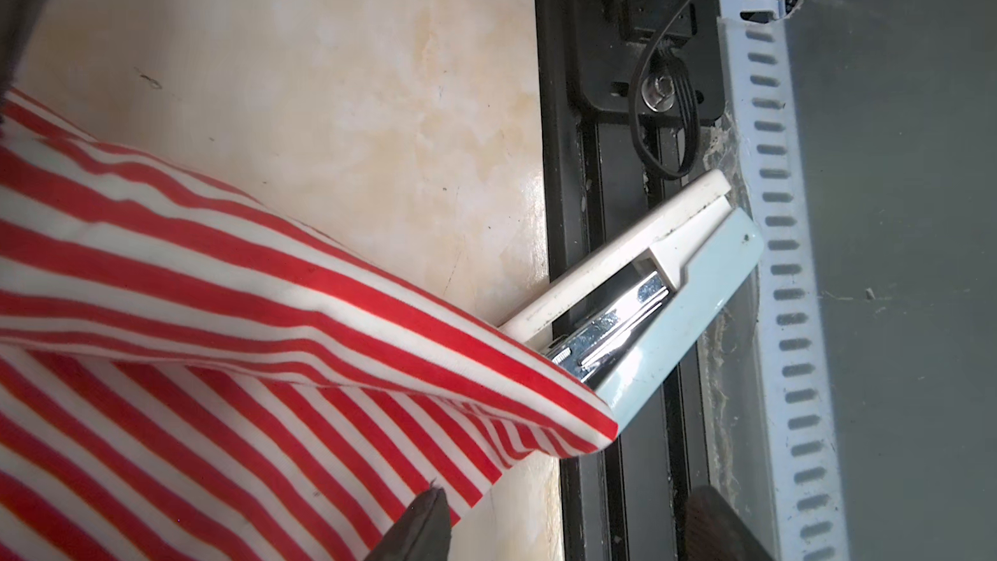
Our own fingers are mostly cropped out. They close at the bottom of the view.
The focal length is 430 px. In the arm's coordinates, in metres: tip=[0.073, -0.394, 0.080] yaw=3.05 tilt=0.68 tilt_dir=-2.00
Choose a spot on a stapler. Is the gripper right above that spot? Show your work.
Stapler: pixel (646, 292)
Spot straight below the gripper: (510, 460)
Gap right in the image ≈ 0.045 m
Gap up in the image ≈ 0.055 m
Image right, in the arm's axes = (cos(yaw), sin(yaw)) = (cos(3.05), sin(3.05)) = (-0.996, 0.091)
Image up, in the arm's axes = (-sin(yaw), cos(yaw)) = (-0.091, -0.996)
Move = gap right × image right + gap up × image up = 0.045 × (-0.996, 0.091) + 0.055 × (-0.091, -0.996) = (-0.050, -0.051) m
Target = tip + move = (0.073, -0.394) + (-0.050, -0.051) = (0.023, -0.445) m
Length of the move = √((-0.050)² + (-0.051)²) = 0.071 m
Lined up (within 0.02 m)? 0.071 ≥ 0.02, so no
